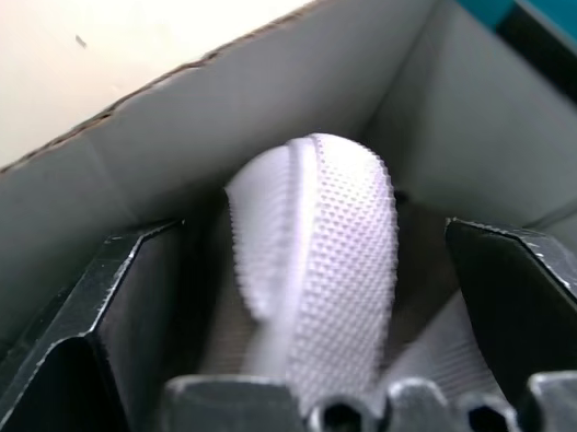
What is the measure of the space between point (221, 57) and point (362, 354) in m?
0.053

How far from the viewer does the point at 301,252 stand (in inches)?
2.80

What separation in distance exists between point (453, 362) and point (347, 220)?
0.037 metres

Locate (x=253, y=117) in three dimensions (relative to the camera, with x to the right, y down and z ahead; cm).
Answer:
(-0.7, -2.0, 9.0)

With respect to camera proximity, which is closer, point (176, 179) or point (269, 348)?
point (269, 348)

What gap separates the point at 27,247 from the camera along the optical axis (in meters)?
0.072

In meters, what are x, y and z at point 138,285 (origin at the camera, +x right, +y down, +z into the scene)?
(-0.024, 0.011, 0.069)

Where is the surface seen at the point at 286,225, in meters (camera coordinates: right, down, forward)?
(0.000, 0.002, 0.073)

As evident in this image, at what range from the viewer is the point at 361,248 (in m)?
0.080

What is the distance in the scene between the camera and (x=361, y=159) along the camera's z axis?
84 millimetres

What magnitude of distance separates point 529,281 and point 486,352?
0.81 inches

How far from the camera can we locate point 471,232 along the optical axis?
0.283 ft

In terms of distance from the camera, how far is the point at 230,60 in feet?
0.235

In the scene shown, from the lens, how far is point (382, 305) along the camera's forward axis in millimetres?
80

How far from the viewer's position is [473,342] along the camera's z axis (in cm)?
8.8

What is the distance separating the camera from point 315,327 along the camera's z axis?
6.6 cm

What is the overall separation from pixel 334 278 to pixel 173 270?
0.032m

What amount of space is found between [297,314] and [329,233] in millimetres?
17

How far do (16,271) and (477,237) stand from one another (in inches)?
3.31

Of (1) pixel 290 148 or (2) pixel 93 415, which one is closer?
(2) pixel 93 415
